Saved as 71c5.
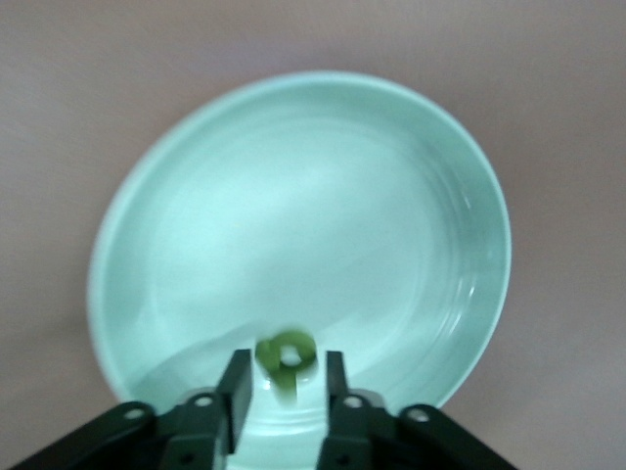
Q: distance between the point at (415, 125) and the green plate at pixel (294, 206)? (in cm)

roughly 6.7 cm

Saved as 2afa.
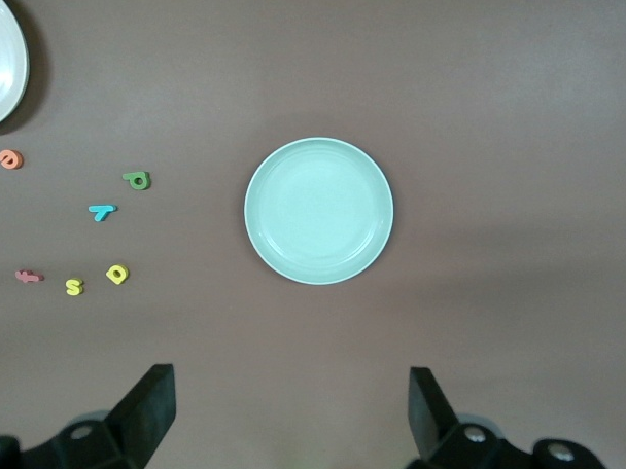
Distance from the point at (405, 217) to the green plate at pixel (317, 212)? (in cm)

roughly 12.2 cm

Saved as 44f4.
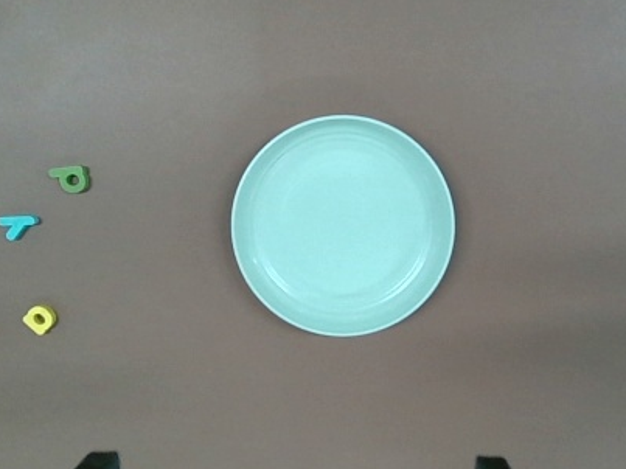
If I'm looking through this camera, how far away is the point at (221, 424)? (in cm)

roughly 59.8 cm

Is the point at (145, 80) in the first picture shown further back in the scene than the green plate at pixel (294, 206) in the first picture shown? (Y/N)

N

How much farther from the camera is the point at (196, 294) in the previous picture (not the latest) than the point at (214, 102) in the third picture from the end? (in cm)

42.3 cm

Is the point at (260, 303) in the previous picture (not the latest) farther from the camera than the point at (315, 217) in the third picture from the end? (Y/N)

Y

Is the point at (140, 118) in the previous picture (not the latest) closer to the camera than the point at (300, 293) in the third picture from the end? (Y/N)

N

